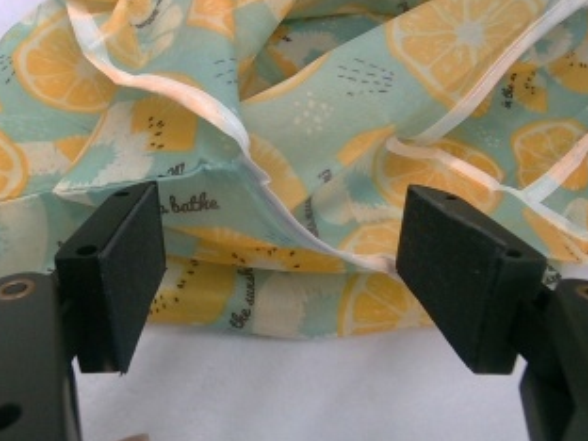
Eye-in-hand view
Prompt: So how far is the citrus-print cloth at <308, 138> from the spot at <326, 232>?
Options: 32 mm | 15 mm
Response: 32 mm

Prompt: Which one is closer up, the spot at <506, 308> or the spot at <326, 232>?
Options: the spot at <326, 232> | the spot at <506, 308>
Response: the spot at <506, 308>

Prompt: Say whether the citrus-print cloth at <308, 138> is located less than 80 mm from the camera that shot this.
Options: No | Yes
Response: No

Prompt: distance from camera to the spot at <31, 100>?
Options: 65 mm | 141 mm | 14 mm | 30 mm
Response: 141 mm

Prompt: Out of the spot at <411, 27> and the spot at <202, 138>, which is closer in?
Options: the spot at <411, 27> | the spot at <202, 138>
Response: the spot at <202, 138>

Prompt: How much distance separates the camera from the spot at <285, 402>?
Options: 226 mm | 138 mm | 84 mm | 52 mm
Response: 138 mm

